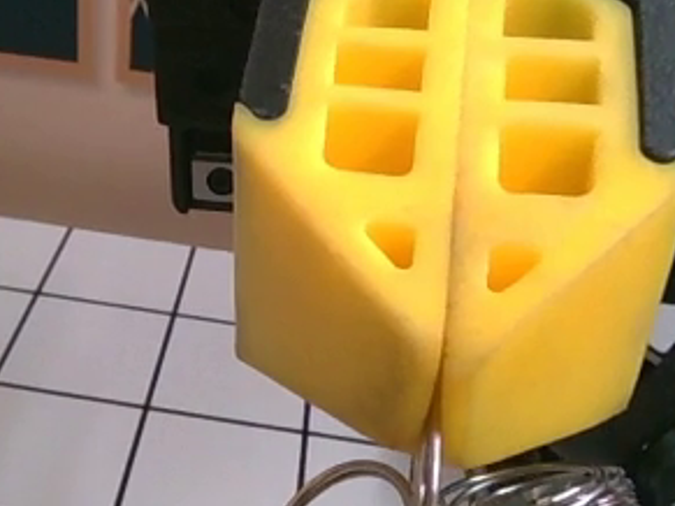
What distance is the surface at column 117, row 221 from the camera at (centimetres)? ~78.0 cm
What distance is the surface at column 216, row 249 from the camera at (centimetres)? ~72.7 cm
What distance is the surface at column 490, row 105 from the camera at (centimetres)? ~10.7 cm
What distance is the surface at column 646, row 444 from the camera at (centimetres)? ~42.2 cm
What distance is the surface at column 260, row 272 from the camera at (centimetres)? ~10.5 cm
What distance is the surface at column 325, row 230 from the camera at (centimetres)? ~9.4 cm
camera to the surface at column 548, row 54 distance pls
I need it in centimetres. ~11.2 cm
